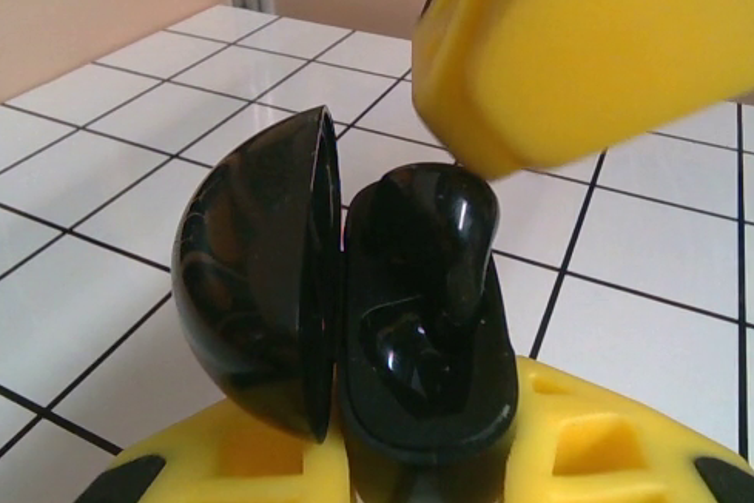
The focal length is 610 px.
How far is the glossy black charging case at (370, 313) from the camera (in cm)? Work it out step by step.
Actual span ≈ 3.6 cm
Opposite edges: (281, 426), (479, 177)
Span in the image = sqrt((479 - 281)^2 + (426 - 177)^2) = 318 px
Depth = focal length * actual span / span in the image = 610 * 3.6 / 318 = 6.9 cm
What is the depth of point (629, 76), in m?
0.063
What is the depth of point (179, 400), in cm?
29.0
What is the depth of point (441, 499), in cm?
6.6
